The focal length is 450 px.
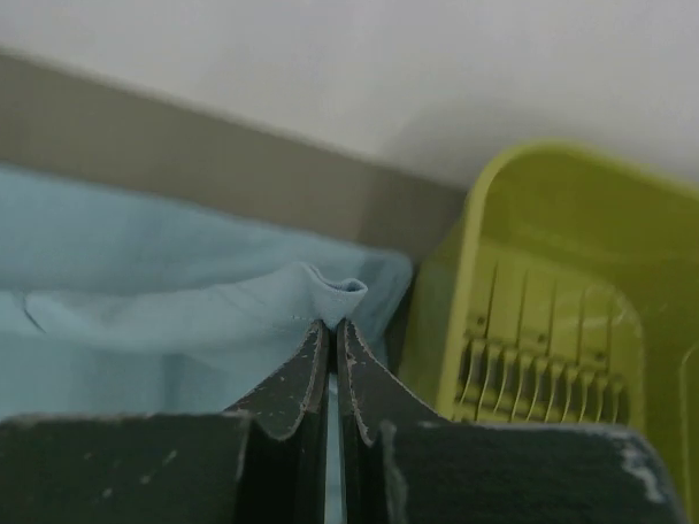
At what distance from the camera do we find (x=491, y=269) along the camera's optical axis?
437 millimetres

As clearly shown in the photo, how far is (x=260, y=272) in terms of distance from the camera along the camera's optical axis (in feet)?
1.255

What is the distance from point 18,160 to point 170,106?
141 mm

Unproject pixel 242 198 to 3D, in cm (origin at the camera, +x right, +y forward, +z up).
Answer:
(-10.2, 42.5, 6.0)

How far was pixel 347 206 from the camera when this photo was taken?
44.8 cm

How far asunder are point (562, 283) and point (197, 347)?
349mm

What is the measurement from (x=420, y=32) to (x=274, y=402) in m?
0.321

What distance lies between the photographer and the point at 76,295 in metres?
0.352

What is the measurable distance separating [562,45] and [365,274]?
230 millimetres

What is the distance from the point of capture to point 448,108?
39.2 centimetres

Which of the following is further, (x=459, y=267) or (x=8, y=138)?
(x=8, y=138)

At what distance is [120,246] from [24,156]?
12.5 centimetres

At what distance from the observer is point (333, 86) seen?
0.393 metres

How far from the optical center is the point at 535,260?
444mm

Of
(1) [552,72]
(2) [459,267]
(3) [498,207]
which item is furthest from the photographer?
(3) [498,207]

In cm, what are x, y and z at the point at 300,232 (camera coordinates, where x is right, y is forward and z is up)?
(-4.6, 42.6, 2.8)

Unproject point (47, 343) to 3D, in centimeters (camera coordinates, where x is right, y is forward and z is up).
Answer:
(-23.6, 34.6, -6.3)

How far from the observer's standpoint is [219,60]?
38.9 centimetres

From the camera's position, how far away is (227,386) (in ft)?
1.177

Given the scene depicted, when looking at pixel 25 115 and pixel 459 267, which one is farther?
pixel 25 115

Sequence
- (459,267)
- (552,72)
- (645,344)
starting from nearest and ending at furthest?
(459,267) → (552,72) → (645,344)

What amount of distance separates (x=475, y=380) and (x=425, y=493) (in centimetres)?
39.2
